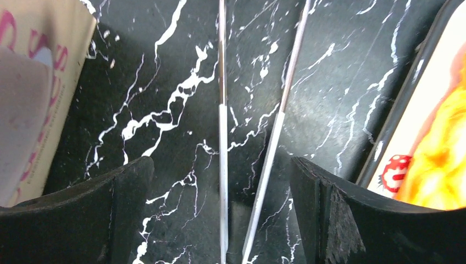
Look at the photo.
[INFO] the long braided orange loaf at (432, 189) side relative to gripper (left/right): right
